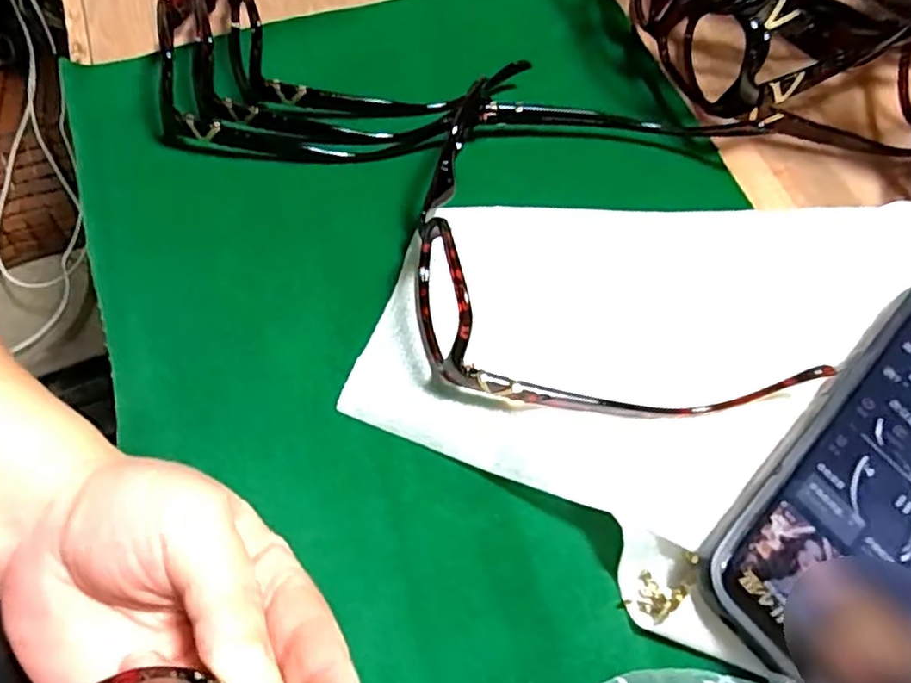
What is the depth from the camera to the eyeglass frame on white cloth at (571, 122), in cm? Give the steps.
Opposite edges: (427, 363), (832, 366)
Actual size parallel to the image plane ~ 17.3 cm
Size in the image = sqrt((832 - 427)**2 + (366 - 363)**2) = 405 px
Focal length ~ 670 px
Distance from the camera = focal length * actual size / size in the image = 670 * 17.3 / 405 = 28.6 cm
